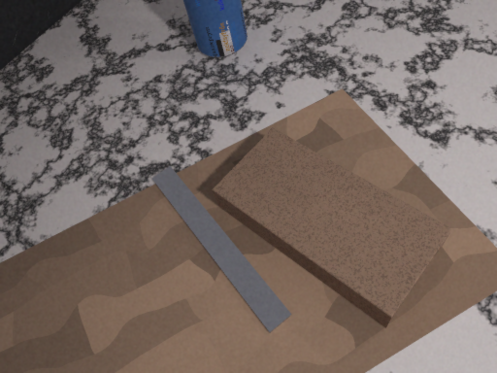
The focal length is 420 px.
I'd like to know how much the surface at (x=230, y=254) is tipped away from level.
0°
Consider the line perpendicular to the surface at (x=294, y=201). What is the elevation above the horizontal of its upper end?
90°
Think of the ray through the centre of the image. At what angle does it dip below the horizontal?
57°
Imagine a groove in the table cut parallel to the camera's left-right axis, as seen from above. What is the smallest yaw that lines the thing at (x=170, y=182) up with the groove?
53°
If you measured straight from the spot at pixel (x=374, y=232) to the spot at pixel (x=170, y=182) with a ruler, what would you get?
0.24 m
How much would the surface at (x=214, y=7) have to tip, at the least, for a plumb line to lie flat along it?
0°
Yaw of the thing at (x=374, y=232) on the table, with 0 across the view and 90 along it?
41°
